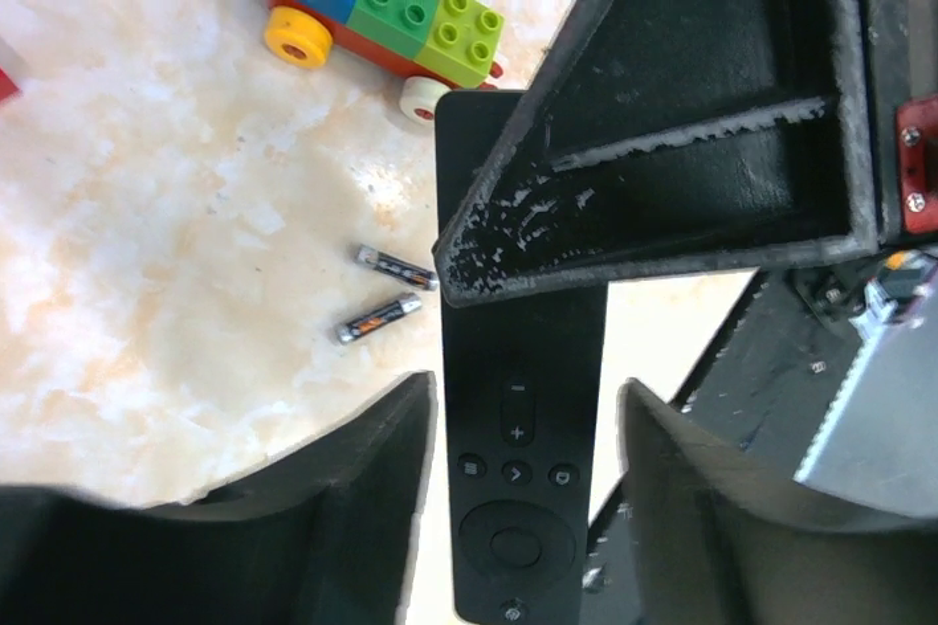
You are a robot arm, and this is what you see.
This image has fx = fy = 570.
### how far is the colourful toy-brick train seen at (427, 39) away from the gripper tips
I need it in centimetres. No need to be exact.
18cm

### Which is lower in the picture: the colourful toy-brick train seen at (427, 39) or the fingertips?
the fingertips

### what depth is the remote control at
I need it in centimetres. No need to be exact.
14cm

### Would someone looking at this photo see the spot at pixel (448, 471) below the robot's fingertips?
yes

